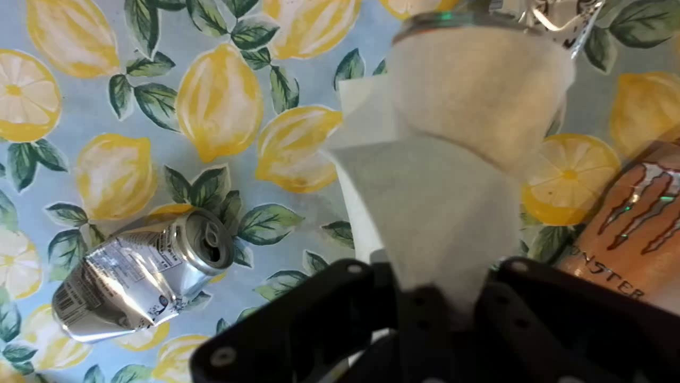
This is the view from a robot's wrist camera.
Find the true width of the silver can seen at [146, 274]. [cm] Reply in plain English. Answer: The span of the silver can seen at [146, 274] from edge to edge is 8.6 centimeters.
Find the depth of the brown can seen at [632, 229]. [cm] Reply in plain English. Answer: From where the picture was taken, the brown can seen at [632, 229] is about 27.7 centimeters away.
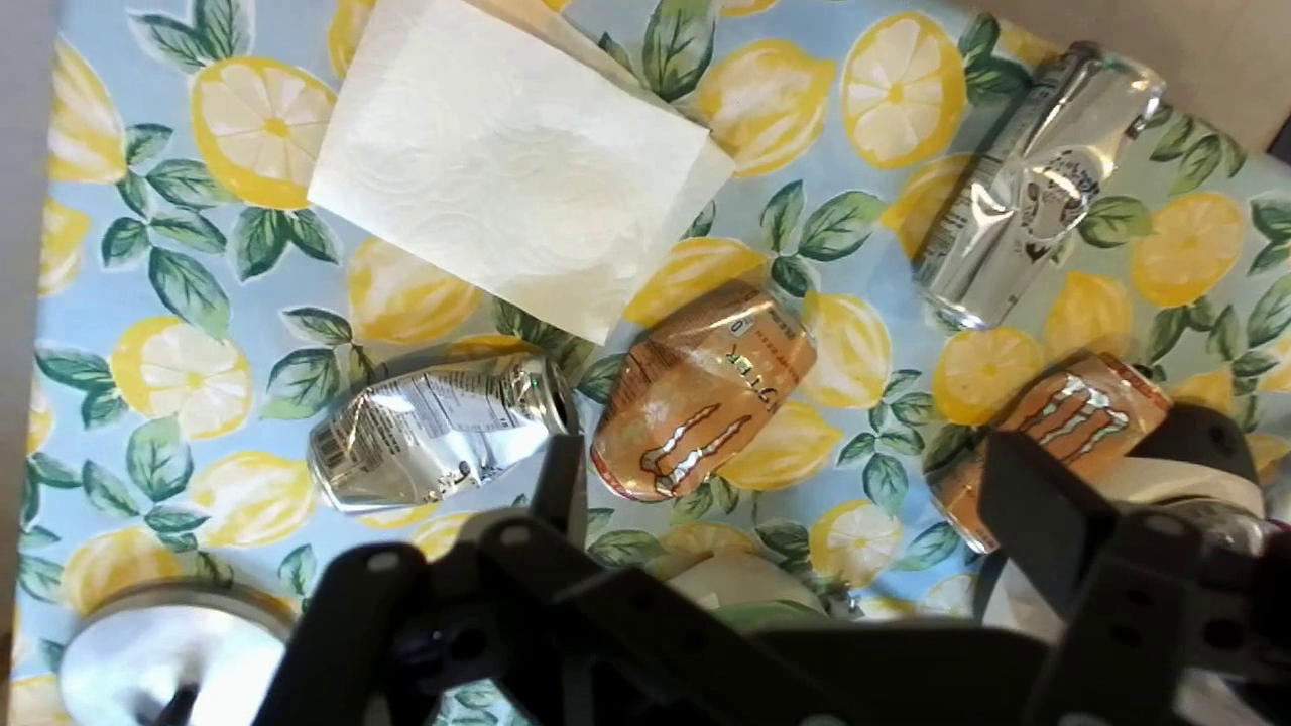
Find the true width of the dented brown can. [cm] Reply in plain English. Answer: The span of the dented brown can from edge to edge is 8.9 centimeters.
Find the depth of the white paper towel. [cm] Reply in plain English. Answer: From where the picture was taken, the white paper towel is about 40.5 centimeters away.
